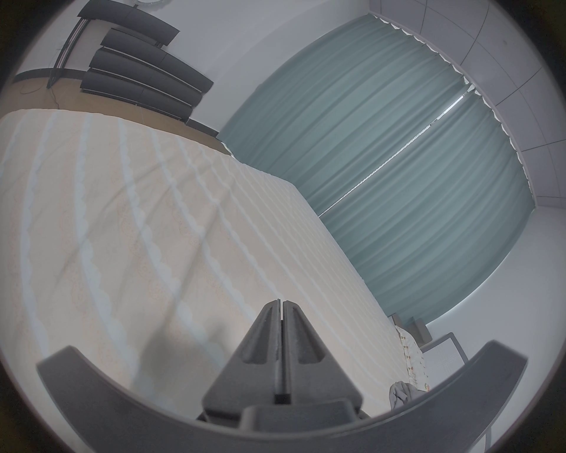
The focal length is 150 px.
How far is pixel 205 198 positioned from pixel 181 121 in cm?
191.9

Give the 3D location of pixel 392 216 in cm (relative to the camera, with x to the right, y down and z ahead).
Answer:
(94.8, -8.3, 114.5)

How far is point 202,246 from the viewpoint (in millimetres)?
210

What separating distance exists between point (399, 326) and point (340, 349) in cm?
138.2

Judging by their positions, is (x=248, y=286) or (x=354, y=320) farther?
(x=354, y=320)

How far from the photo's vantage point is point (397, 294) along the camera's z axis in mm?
1193

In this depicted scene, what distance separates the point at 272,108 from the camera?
1.45m

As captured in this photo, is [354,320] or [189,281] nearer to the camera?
[189,281]

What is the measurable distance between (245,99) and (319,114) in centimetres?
97.9

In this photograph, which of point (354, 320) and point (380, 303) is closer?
point (354, 320)

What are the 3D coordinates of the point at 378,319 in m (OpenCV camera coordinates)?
(0.564, 0.546, 0.717)

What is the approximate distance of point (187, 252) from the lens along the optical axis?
184mm

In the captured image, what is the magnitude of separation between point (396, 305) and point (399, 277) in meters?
0.33

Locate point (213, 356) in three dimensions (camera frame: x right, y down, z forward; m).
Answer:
(-0.075, 0.140, 0.124)

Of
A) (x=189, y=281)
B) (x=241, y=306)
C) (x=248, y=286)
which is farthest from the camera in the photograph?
(x=248, y=286)

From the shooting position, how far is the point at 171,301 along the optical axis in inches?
5.15

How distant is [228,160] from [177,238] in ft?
1.31

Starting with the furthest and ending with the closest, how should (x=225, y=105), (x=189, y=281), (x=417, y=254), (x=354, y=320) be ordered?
(x=225, y=105), (x=417, y=254), (x=354, y=320), (x=189, y=281)

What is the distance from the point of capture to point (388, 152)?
3.546 feet

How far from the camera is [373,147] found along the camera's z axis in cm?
113.0

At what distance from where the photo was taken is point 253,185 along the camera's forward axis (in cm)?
52.6

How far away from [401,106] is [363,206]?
3.452 ft

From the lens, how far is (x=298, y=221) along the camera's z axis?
65.2cm
